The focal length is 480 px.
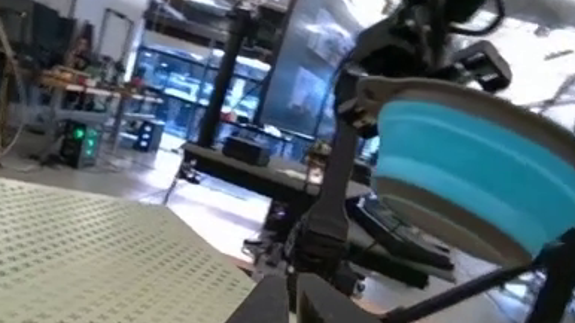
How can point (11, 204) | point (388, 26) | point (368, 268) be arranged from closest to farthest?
point (11, 204), point (388, 26), point (368, 268)

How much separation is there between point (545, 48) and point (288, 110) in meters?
4.796

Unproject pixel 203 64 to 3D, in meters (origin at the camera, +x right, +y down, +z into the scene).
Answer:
(-0.989, -1.113, 5.653)

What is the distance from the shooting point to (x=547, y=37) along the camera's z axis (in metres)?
5.218

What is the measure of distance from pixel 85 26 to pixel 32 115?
1.327 meters

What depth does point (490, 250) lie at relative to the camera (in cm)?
37.1

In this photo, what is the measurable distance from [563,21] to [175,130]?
416.2 centimetres

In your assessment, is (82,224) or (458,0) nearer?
(82,224)

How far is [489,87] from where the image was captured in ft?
1.606

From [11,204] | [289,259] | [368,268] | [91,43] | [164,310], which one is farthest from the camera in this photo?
[91,43]

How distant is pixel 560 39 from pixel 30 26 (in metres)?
5.200

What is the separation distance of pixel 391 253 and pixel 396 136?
0.843 m

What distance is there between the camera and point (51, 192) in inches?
17.82

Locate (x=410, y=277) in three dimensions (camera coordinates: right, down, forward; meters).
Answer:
(0.290, 0.279, 1.158)

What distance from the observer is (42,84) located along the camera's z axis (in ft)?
15.444

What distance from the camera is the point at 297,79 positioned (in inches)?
51.69

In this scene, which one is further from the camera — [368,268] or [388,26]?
[368,268]

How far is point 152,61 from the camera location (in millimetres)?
5579

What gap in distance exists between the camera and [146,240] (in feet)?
1.353

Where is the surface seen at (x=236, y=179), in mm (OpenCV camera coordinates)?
(-142, 50, 1302)

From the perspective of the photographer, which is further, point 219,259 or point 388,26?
point 388,26

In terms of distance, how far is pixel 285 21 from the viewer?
3.833 feet

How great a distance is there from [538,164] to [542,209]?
0.033 metres
